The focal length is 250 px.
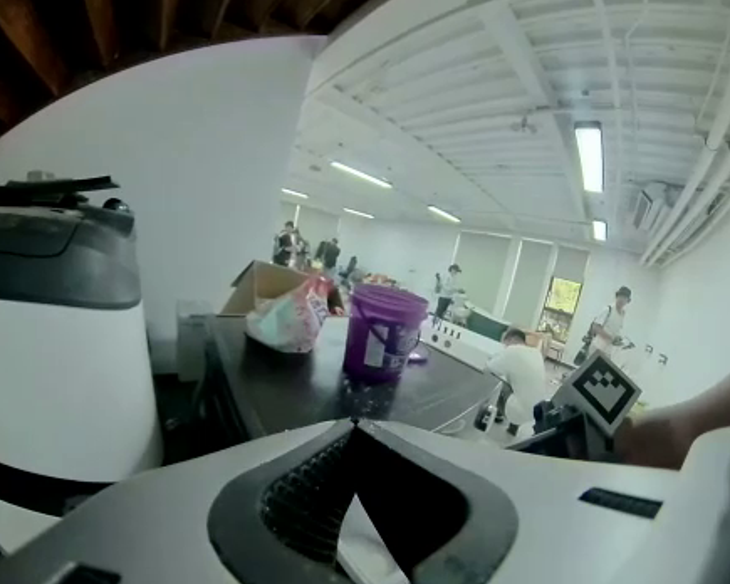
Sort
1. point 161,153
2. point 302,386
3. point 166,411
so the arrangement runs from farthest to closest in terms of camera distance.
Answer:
point 166,411, point 161,153, point 302,386

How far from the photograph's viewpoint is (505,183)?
11.387ft

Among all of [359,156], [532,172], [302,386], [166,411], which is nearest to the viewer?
[302,386]

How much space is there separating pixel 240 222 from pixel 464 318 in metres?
5.07

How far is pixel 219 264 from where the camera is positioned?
1.42 m

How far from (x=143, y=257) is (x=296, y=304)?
1.22 m

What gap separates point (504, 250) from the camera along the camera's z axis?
15.533 feet

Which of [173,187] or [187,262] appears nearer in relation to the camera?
[173,187]

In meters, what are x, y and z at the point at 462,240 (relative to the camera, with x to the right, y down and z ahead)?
(2.065, -1.086, 5.184)

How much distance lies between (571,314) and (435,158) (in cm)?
377.7

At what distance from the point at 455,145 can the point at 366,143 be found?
1.19 meters

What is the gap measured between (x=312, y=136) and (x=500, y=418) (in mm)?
4207

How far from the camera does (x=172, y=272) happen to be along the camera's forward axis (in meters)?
1.24

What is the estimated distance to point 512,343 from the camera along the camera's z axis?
7.227 feet

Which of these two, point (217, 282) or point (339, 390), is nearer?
point (339, 390)

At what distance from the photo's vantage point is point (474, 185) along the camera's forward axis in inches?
150.81

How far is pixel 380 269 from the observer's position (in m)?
5.45

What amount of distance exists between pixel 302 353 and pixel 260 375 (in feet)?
0.46

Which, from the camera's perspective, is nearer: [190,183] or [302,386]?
[302,386]

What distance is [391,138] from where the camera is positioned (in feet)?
8.85

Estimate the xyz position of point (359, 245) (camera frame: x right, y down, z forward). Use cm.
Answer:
(-11.0, -103.5, 562.7)

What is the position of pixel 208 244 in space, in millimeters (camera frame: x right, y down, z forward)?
(-920, -287, 1340)

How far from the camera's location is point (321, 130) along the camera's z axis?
301.1 centimetres
